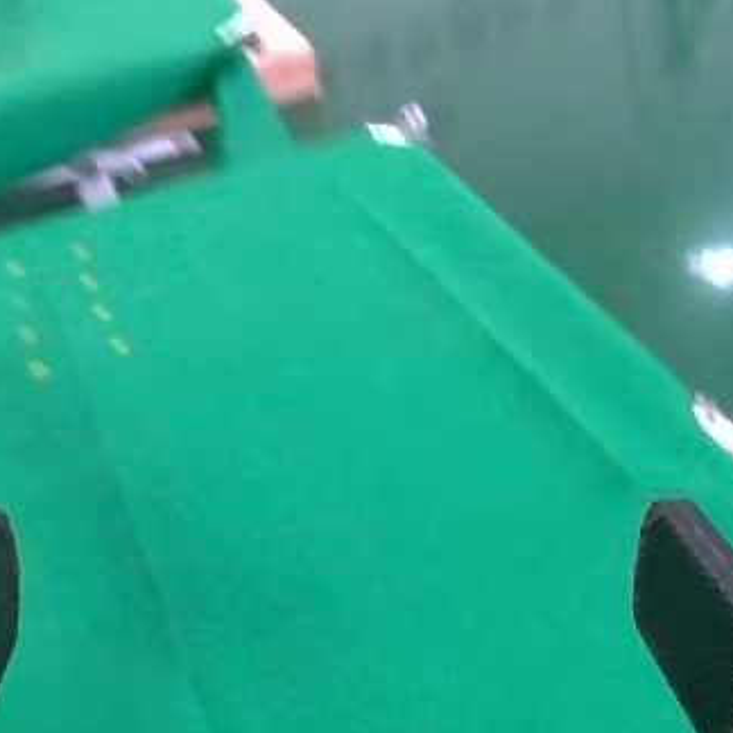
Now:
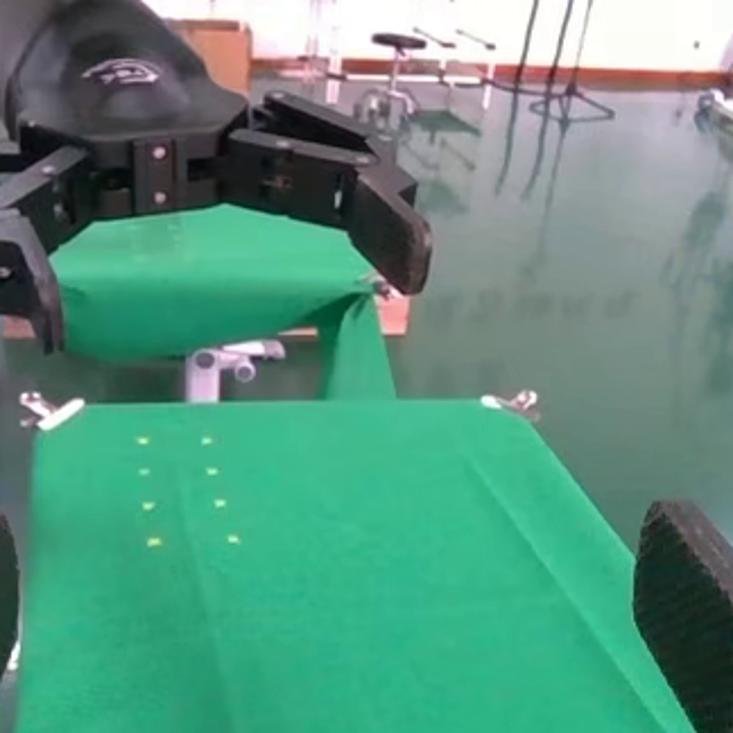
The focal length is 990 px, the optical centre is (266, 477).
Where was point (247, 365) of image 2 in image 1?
[138, 166]
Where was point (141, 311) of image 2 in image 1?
[6, 134]
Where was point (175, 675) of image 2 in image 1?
[79, 501]
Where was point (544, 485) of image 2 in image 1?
[437, 205]
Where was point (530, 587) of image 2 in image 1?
[432, 317]
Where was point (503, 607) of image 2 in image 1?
[405, 345]
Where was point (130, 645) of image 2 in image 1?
[30, 484]
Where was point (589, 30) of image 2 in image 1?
out of view
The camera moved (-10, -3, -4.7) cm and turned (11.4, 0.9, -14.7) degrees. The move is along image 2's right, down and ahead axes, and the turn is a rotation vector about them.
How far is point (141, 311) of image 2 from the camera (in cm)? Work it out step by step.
Match in image 1: (6, 134)
Lens distortion: small
With the camera's turn undone = (6, 134) rotated by (-11.4, -0.9, 14.7) degrees = (70, 287)
Parallax in x = 70 − 141 = -71 px
Pixels from centre = 70 − 266 = -196 px
Depth = (focal length × move right − pixels from centre × move ahead) ÷ parallax = (990 × (-10) − (-196) × (-4.7)) ÷ (-71) = (-9900 − 921.2) ÷ (-71) = -10821.2 ÷ (-71) = 152.4 cm
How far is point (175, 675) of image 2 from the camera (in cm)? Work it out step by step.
Match in image 1: (79, 501)
Lens distortion: small
With the camera's turn undone = (79, 501) rotated by (-11.4, -0.9, 14.7) degrees = (34, 648)
Parallax in x = 34 − 175 = -141 px
Pixels from centre = 34 − 266 = -232 px
Depth = (focal length × move right − pixels from centre × move ahead) ÷ parallax = (990 × (-10) − (-232) × (-4.7)) ÷ (-141) = (-9900 − 1090.4) ÷ (-141) = -10990.4 ÷ (-141) = 77.9 cm
